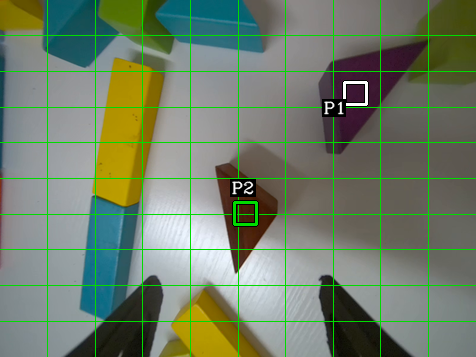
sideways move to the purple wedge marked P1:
right by 6 centimetres
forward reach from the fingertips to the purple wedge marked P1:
4 centimetres
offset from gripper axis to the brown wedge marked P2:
right by 0 centimetres / up by 2 centimetres
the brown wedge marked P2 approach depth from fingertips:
3 centimetres
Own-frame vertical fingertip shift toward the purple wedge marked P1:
up
